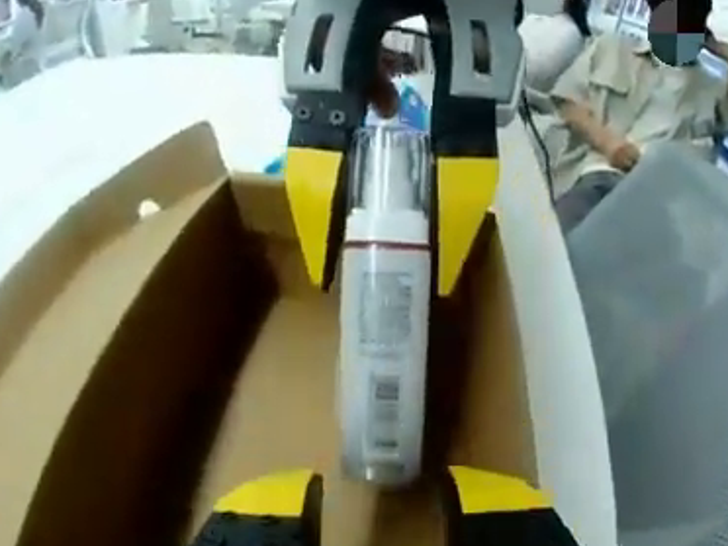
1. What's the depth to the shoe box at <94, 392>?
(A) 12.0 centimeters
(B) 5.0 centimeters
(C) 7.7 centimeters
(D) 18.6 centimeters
A
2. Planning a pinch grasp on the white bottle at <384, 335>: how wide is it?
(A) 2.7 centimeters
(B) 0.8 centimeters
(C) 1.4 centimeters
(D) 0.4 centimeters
A
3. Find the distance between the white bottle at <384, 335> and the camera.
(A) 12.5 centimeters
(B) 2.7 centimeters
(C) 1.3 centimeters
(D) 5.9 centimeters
A
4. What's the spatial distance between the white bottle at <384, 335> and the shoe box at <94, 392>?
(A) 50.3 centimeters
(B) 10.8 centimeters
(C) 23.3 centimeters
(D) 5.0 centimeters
B
